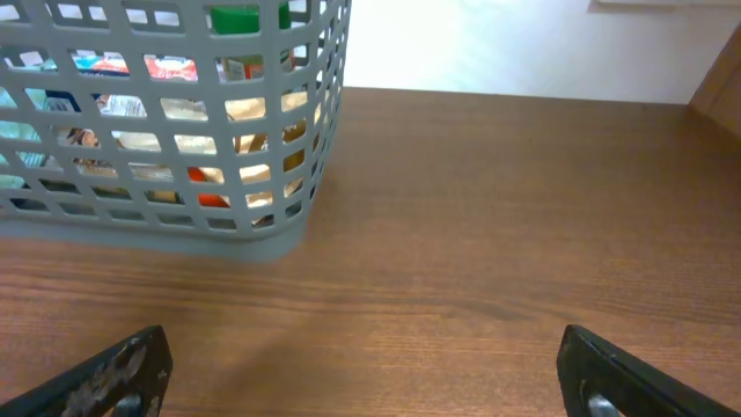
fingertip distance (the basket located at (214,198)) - 204 millimeters
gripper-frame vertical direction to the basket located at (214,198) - down
